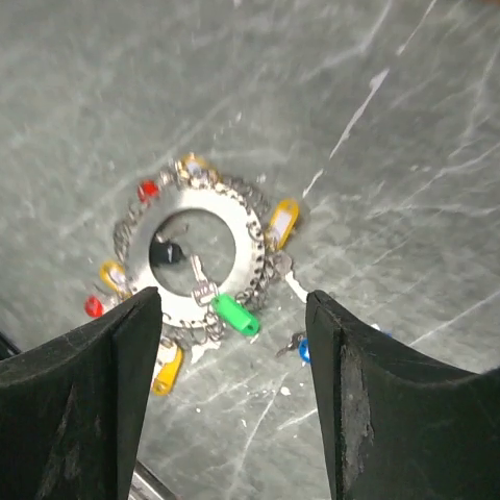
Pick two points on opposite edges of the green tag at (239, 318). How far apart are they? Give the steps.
Physical size ≈ 4.8 cm
Opposite edges: (216, 298), (256, 333)
Size in the image = √((256 − 216)² + (333 − 298)²) = 53 px
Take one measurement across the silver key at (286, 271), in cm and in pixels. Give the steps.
Physical size ≈ 5.0 cm
Opposite edges: (277, 252), (302, 301)
Size in the image = √((302 − 277)² + (301 − 252)²) = 55 px
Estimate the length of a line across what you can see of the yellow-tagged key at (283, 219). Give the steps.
Physical size ≈ 4.7 cm
Opposite edges: (271, 245), (293, 199)
Size in the image = √((293 − 271)² + (245 − 199)²) = 51 px
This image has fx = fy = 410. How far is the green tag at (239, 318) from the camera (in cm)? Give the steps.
Depth = focal length × physical size / size in the image = 410 × 4.8 / 53 = 37.1 cm
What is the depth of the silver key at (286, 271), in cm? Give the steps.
Depth = focal length × physical size / size in the image = 410 × 5.0 / 55 = 37.3 cm
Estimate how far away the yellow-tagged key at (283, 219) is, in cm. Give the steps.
Depth = focal length × physical size / size in the image = 410 × 4.7 / 51 = 37.8 cm
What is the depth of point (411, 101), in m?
0.373
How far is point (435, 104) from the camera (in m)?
0.368
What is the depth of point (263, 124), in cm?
40.3
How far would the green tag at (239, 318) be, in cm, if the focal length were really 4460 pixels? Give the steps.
Depth = focal length × physical size / size in the image = 4460 × 4.8 / 53 = 403.9 cm
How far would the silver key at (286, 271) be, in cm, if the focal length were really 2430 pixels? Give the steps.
Depth = focal length × physical size / size in the image = 2430 × 5.0 / 55 = 220.9 cm
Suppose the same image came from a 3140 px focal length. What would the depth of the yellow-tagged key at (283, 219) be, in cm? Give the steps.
Depth = focal length × physical size / size in the image = 3140 × 4.7 / 51 = 289.4 cm
